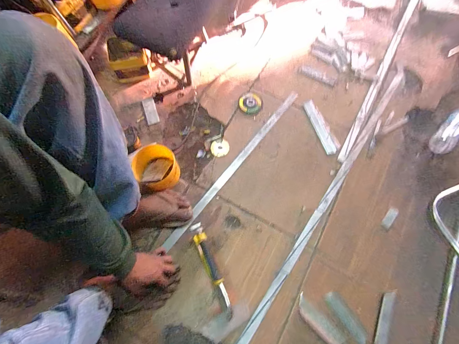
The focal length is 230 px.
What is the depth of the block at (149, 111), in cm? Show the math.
Opposite edges: (146, 98), (154, 124)
Real size ≈ 9.1 cm
Apparent size = √((154 - 146)² + (124 - 98)²) = 27 px
Depth = focal length × real size / apparent size = 230 × 9.1 / 27 = 77.5 cm
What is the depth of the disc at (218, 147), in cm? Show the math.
Opposite edges: (209, 148), (229, 148)
Real size ≈ 6.3 cm
Apparent size = 229 - 209 = 20 px
Depth = focal length × real size / apparent size = 230 × 6.3 / 20 = 72.5 cm
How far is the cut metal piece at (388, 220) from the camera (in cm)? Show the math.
Opposite edges: (395, 208), (383, 228)
Real size ≈ 6.9 cm
Apparent size = √((395 - 383)² + (228 - 208)²) = 23 px
Depth = focal length × real size / apparent size = 230 × 6.9 / 23 = 69.0 cm
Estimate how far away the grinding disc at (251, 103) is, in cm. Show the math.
Opposite edges: (238, 103), (262, 103)
Real size ≈ 8.4 cm
Apparent size = 262 - 238 = 24 px
Depth = focal length × real size / apparent size = 230 × 8.4 / 24 = 80.5 cm
